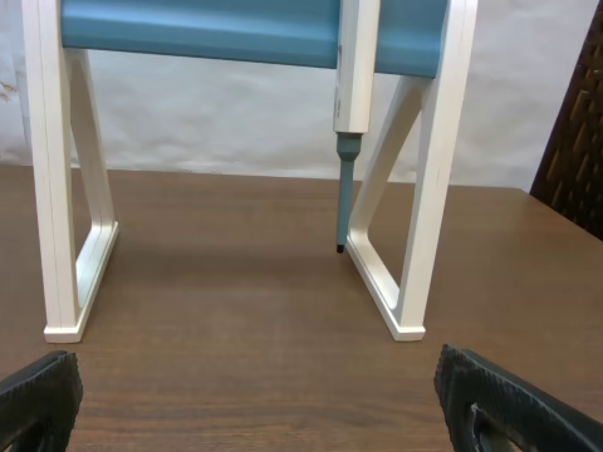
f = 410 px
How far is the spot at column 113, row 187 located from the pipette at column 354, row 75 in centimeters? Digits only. 39.3
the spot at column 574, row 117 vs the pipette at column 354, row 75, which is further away spot at column 574, row 117
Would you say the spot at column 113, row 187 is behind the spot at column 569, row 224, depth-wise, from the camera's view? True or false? false
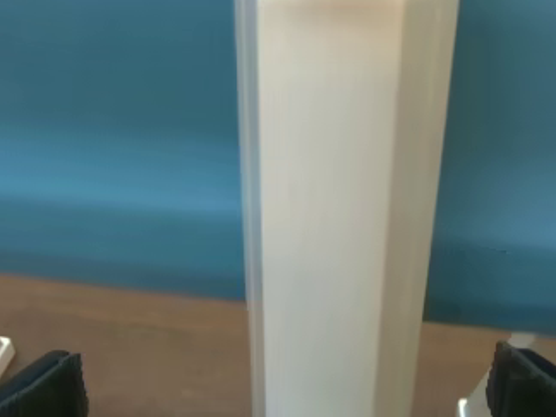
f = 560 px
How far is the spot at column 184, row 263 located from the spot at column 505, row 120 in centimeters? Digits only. 6.5
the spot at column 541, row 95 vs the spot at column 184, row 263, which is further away spot at column 184, row 263
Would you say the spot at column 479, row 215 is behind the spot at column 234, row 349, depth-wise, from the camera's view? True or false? false
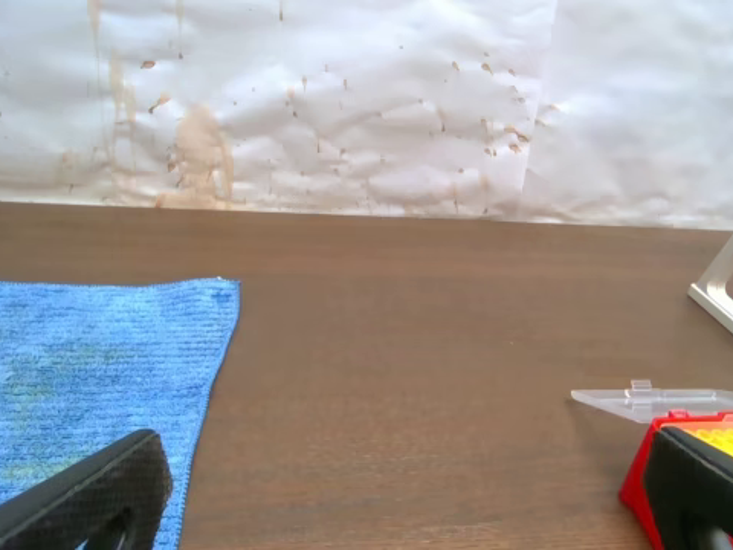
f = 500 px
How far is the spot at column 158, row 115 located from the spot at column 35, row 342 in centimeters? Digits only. 28.7
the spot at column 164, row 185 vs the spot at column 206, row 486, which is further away spot at column 164, row 185
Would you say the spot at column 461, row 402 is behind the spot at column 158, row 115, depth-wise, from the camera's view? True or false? false
